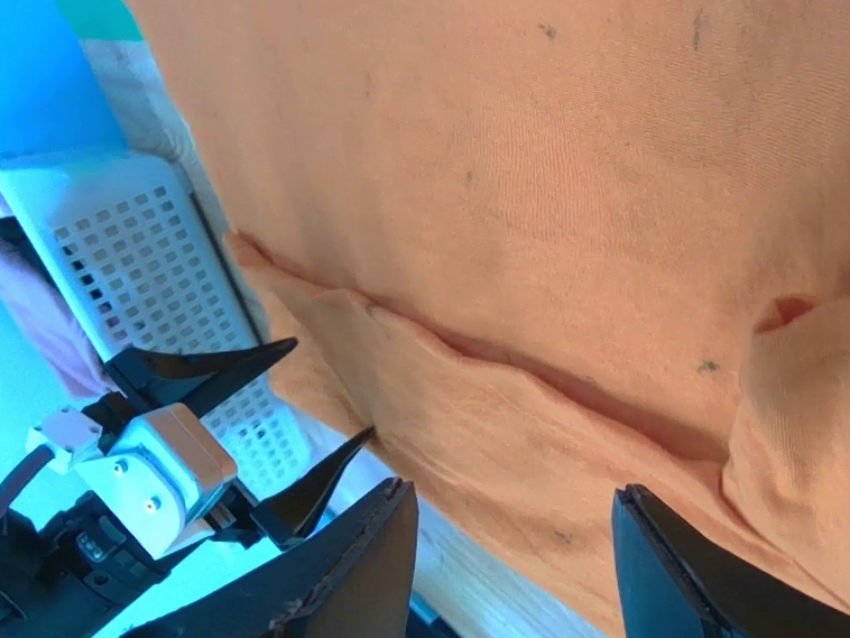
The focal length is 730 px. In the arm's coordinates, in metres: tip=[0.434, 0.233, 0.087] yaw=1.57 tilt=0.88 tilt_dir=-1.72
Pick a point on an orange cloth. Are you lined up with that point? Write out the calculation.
Orange cloth: at (769, 256)
Spot straight below the gripper: (717, 348)
Error right in the picture ≈ 0.008 m
Error up in the picture ≈ 0.032 m
Picture right, in the arm's axes = (cos(yaw), sin(yaw)) = (cos(1.57), sin(1.57)) = (0.001, 1.000)
Picture up, in the arm's axes = (-sin(yaw), cos(yaw)) = (-1.000, 0.001)
Move = error right × picture right + error up × picture up = 0.008 × (0.001, 1.000) + 0.032 × (-1.000, 0.001) = (-0.032, 0.008) m
New position = tip + move = (0.434, 0.233) + (-0.032, 0.008) = (0.402, 0.241) m
Length of the move = √((-0.032)² + 0.008²) = 0.033 m
Lined up (within 0.02 m)? 0.033 ≥ 0.02, so no
